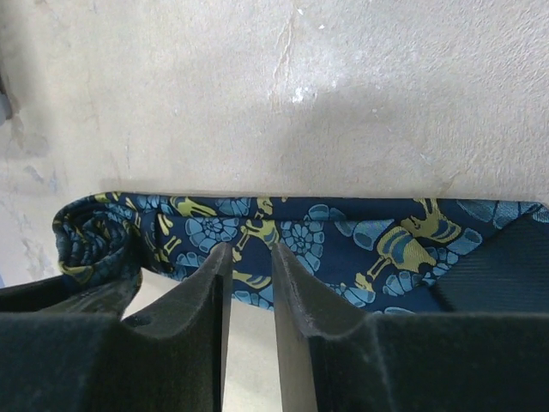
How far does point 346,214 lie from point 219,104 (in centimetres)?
9.0

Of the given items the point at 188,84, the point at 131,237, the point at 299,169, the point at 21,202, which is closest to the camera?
the point at 299,169

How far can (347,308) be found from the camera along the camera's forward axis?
8.3 centimetres

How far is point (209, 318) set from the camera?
0.090 m

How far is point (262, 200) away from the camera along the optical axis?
0.195 m

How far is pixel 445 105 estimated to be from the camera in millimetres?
138

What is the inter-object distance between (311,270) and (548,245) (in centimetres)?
9.4

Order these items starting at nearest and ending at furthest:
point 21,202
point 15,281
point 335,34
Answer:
point 335,34, point 21,202, point 15,281

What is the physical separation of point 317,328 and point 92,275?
0.715ft

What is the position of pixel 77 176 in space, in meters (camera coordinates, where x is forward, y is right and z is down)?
(0.317, -0.173, -0.026)

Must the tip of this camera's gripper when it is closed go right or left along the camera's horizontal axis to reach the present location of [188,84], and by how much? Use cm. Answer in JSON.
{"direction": "left", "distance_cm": 3.9}

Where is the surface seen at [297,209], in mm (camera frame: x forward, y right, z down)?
(184, 11, 2)

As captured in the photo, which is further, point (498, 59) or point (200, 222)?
point (200, 222)

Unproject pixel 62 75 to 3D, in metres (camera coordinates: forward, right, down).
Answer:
(0.280, -0.165, -0.101)

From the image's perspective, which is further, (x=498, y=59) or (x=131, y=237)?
(x=131, y=237)

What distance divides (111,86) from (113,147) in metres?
0.045

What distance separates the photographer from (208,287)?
9.7 centimetres

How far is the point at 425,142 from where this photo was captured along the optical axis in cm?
14.6

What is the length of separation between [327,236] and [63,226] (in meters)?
0.205

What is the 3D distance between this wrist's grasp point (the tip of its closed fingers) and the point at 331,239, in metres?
0.041

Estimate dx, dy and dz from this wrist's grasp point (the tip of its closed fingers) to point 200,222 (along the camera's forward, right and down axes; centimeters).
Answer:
(7.4, -3.6, -0.8)

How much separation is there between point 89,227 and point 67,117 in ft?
0.315

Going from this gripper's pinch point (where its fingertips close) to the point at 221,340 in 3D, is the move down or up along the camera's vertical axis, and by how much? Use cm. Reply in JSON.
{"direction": "down", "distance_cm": 2.5}

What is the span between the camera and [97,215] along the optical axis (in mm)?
279

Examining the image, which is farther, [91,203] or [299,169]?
[91,203]

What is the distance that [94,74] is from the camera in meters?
0.255

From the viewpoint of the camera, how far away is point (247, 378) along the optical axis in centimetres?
27.0
